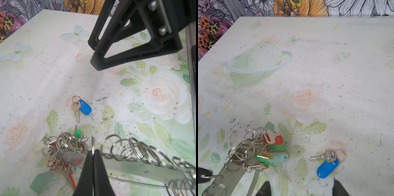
Question: Given the gripper's current pointing direction, how far ahead of the fingertips is the blue tag at (327,169), in centimeters? Round it.
Answer: 11 cm.

Question: Which way to the blue tag at (327,169) from the tool tip, left or right?
Answer: My answer: right.

